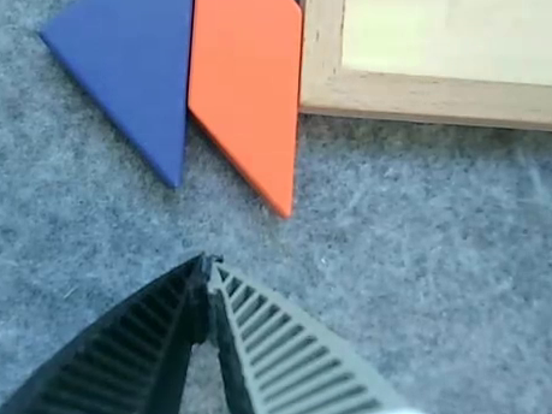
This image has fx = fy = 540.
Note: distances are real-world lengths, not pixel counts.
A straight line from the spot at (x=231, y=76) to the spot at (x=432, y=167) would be 5.4 centimetres long.
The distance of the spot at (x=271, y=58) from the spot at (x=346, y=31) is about 2.1 centimetres.
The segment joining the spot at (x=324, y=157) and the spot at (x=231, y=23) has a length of 3.8 centimetres.
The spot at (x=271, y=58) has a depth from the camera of 12.2 centimetres.
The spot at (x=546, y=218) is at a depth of 14.1 centimetres.
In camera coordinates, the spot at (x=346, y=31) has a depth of 13.0 centimetres.
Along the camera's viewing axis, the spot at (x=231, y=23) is 12.1 centimetres out.
